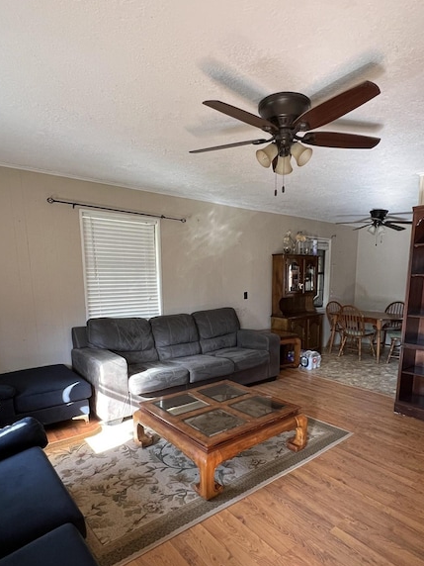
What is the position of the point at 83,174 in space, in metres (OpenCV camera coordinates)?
(-1.29, -1.05, 3.81)

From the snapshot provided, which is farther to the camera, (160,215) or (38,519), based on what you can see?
(160,215)

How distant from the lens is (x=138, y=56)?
184 centimetres

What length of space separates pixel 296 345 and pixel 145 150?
3.32m

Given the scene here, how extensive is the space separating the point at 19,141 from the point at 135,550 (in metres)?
3.00

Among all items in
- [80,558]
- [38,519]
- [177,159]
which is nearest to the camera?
[80,558]

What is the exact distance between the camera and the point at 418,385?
3313 millimetres

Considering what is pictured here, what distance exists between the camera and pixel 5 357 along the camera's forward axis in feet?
11.2

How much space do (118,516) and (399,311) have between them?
5.88 m

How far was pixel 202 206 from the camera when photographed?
479cm

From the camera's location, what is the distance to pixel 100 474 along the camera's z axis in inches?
90.2

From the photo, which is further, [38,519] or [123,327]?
[123,327]

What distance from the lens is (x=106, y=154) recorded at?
3180 millimetres

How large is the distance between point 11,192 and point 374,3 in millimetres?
3282

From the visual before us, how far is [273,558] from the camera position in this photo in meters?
1.48

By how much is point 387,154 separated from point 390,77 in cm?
125

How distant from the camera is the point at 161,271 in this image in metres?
4.41

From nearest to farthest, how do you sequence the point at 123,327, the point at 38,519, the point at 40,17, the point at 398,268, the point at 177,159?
the point at 38,519 → the point at 40,17 → the point at 177,159 → the point at 123,327 → the point at 398,268

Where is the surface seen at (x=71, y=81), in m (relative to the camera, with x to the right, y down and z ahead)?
(-0.73, -1.04, 2.08)

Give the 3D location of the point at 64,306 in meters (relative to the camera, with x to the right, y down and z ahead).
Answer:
(-1.56, 0.29, 3.77)

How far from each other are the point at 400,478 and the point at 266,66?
2667 millimetres

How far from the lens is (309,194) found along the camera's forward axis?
14.3ft
